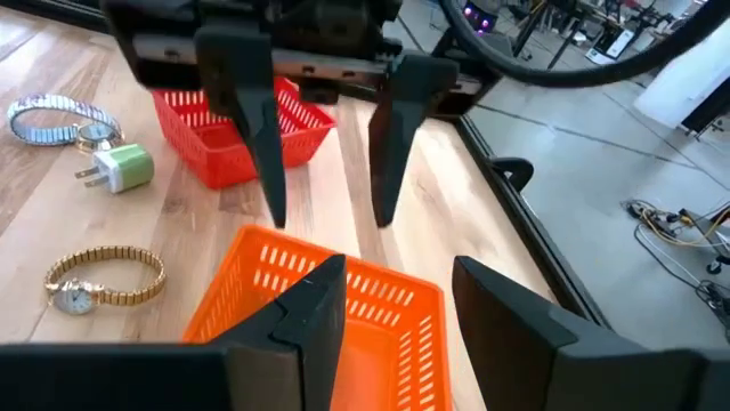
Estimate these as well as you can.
(1) If the silver watch seen at (51, 118) were pushed directly toward the centre of the photo, which way would it move in the image, left or right?
Solution: right
(2) With y measured downward from the top of the image, whose center has the lower y number, the silver watch seen at (51, 118) or the gold watch seen at (100, 281)?
Solution: the silver watch
